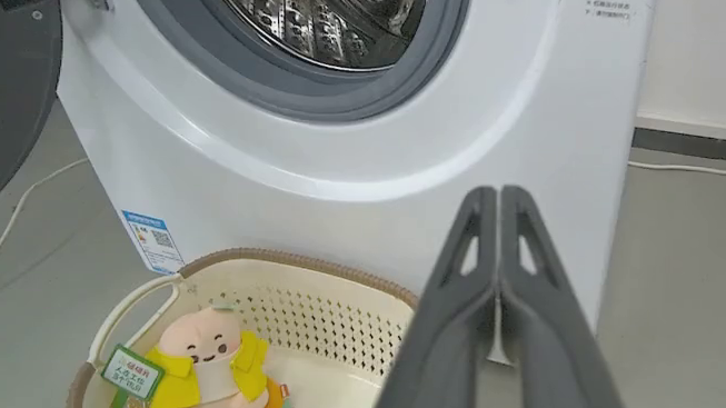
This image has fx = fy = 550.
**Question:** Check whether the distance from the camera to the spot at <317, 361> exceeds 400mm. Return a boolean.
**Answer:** true

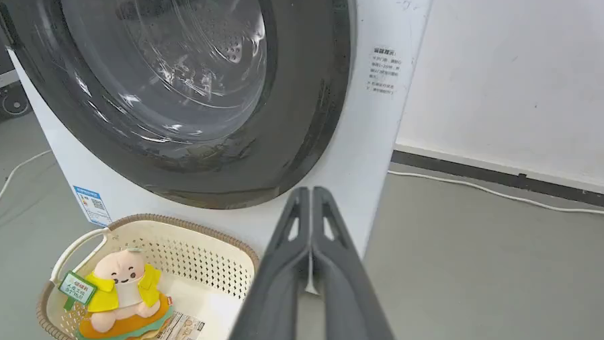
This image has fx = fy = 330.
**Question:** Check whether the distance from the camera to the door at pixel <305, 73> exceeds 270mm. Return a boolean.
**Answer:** true

